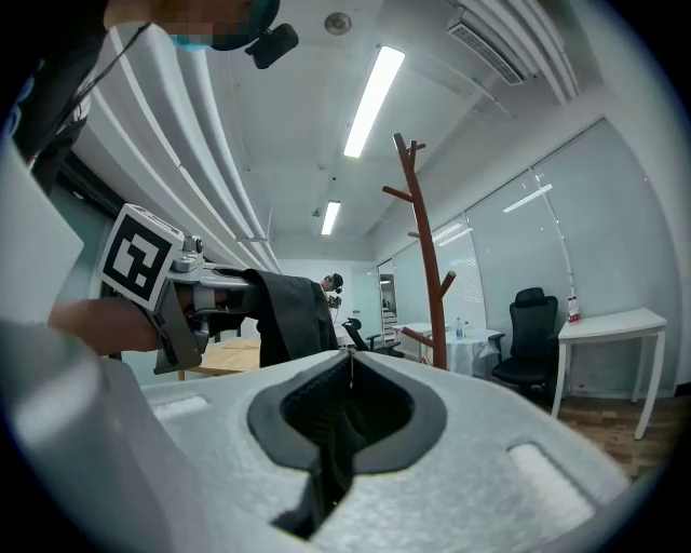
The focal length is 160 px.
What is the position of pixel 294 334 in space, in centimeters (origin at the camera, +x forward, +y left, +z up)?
(15.0, 5.5, -5.9)

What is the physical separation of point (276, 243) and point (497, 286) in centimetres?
483.2

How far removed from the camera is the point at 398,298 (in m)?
3.73

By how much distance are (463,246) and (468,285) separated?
1.858 ft

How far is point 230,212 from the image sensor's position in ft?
4.18

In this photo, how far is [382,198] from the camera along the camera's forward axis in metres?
3.30

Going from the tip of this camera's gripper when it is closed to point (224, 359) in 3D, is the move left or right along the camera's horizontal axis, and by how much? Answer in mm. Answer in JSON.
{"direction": "left", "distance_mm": 1004}

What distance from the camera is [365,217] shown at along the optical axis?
4071 mm

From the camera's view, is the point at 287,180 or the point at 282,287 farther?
the point at 287,180

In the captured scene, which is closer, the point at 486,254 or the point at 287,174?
the point at 486,254

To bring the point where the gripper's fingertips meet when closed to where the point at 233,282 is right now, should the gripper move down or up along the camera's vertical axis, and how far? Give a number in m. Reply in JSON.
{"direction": "up", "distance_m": 0.045}

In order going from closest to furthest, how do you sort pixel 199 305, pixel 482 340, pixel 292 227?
1. pixel 199 305
2. pixel 482 340
3. pixel 292 227

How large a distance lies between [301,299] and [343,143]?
2.57 metres

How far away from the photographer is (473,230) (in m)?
1.90

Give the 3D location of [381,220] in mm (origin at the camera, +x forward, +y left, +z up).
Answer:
(4339, -865, 1483)

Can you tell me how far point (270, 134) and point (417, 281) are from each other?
11.231 feet

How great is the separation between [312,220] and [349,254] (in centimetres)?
146.0

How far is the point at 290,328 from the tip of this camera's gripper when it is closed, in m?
0.07

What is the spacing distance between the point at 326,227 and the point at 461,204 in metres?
2.51

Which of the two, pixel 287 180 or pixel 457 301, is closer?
pixel 457 301

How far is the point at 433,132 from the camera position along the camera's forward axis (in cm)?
171.6

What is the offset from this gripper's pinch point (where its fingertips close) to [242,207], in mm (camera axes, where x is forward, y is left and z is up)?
(1122, 947, 642)

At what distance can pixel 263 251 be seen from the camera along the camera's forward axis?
2510 millimetres

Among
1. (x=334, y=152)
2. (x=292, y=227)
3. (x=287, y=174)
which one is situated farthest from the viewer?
(x=292, y=227)

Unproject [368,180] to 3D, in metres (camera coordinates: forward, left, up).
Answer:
(2.776, -0.340, 1.740)

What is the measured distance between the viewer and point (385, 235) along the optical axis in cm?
423.3

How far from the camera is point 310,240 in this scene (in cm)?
456.5
